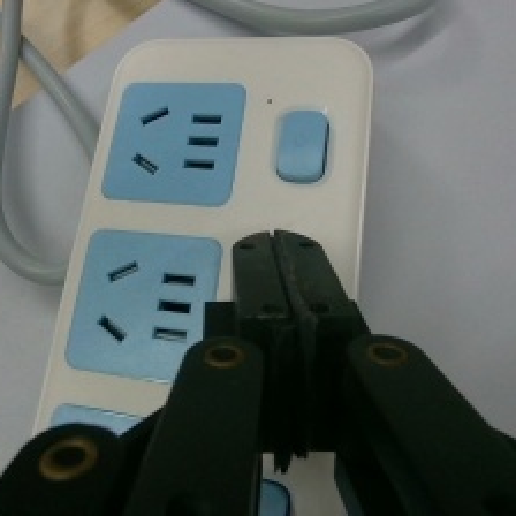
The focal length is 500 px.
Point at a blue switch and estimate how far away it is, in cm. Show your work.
Position in the image: (298, 146)
Edges: (277, 147), (325, 147)
Size in the image = 325 − 277 = 48 px
Actual size ≈ 1.2 cm
Distance from the camera = focal length × actual size / size in the image = 500 × 1.2 / 48 = 12.5 cm
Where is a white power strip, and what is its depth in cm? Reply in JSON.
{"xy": [206, 194], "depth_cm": 12.2}
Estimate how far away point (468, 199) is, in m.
0.139
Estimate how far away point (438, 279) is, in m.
0.135
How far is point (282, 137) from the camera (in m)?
0.122
